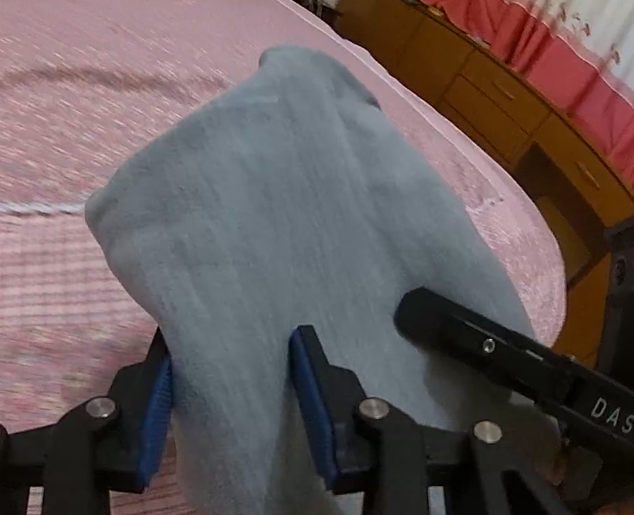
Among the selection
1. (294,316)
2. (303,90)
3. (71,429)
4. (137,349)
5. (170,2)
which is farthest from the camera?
(170,2)

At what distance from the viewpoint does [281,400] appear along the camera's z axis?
112mm

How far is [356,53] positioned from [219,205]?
42.95 inches

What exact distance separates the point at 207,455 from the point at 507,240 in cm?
61.2

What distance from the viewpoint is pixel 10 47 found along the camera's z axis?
0.873 feet

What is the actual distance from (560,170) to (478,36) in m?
0.913

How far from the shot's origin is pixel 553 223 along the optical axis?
175.2 cm

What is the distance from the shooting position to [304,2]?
6.271ft

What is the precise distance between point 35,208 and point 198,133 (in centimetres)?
15.5

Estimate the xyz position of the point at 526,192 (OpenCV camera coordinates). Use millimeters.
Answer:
(1129, -314, 1814)

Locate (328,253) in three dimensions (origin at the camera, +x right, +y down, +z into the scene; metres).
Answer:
(0.004, -0.001, 0.141)

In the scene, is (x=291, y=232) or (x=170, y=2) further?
(x=170, y=2)

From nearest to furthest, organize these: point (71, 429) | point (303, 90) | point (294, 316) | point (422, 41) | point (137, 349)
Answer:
point (71, 429) < point (294, 316) < point (303, 90) < point (137, 349) < point (422, 41)

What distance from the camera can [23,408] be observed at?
13.1 cm

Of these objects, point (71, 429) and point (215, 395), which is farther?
point (215, 395)

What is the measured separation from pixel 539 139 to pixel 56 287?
6.385 feet

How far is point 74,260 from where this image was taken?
0.626ft

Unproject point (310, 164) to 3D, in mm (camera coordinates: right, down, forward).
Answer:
(-2, -35, 141)

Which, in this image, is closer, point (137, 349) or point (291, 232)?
point (291, 232)

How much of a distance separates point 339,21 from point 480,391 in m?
2.733

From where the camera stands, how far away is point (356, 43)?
7.372 feet

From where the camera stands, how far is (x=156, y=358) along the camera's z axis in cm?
9.5

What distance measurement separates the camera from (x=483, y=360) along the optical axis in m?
0.137
